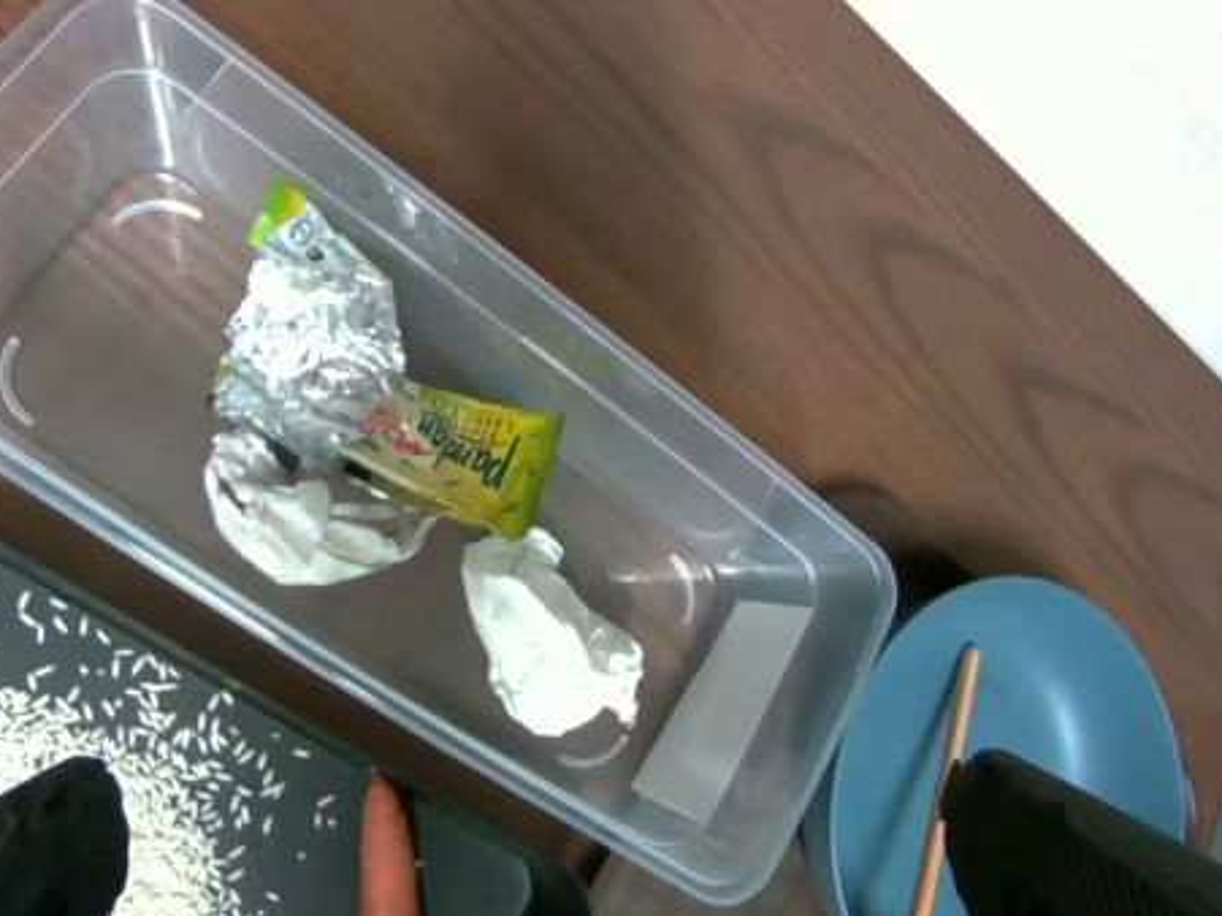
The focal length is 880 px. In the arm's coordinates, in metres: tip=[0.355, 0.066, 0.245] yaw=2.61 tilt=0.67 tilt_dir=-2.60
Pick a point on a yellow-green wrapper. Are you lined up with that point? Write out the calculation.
Yellow-green wrapper: at (464, 451)
Going straight down, the gripper lands at: (292, 659)
Gap right in the image ≈ 0.057 m
Gap up in the image ≈ 0.074 m
Image right, in the arm's axes = (cos(yaw), sin(yaw)) = (cos(2.61), sin(2.61)) = (-0.862, 0.507)
Image up, in the arm's axes = (-sin(yaw), cos(yaw)) = (-0.507, -0.862)
Move = gap right × image right + gap up × image up = 0.057 × (-0.862, 0.507) + 0.074 × (-0.507, -0.862) = (-0.087, -0.035) m
Goal = tip + move = (0.355, 0.066) + (-0.087, -0.035) = (0.268, 0.031) m
Length of the move = √((-0.087)² + (-0.035)²) = 0.094 m
Lined up (within 0.02 m)? 0.094 ≥ 0.02, so no
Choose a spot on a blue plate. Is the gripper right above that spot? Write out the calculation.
Blue plate: at (1068, 700)
Going straight down, the gripper lands at: (292, 659)
Gap right in the image ≈ 0.373 m
Gap up in the image ≈ -0.027 m
Image right, in the arm's axes = (cos(yaw), sin(yaw)) = (cos(2.61), sin(2.61)) = (-0.862, 0.507)
Image up, in the arm's axes = (-sin(yaw), cos(yaw)) = (-0.507, -0.862)
Move = gap right × image right + gap up × image up = 0.373 × (-0.862, 0.507) + (-0.027) × (-0.507, -0.862) = (-0.308, 0.212) m
Goal = tip + move = (0.355, 0.066) + (-0.308, 0.212) = (0.047, 0.278) m
Length of the move = √((-0.308)² + 0.212²) = 0.374 m
Lined up (within 0.02 m)? 0.374 ≥ 0.02, so no
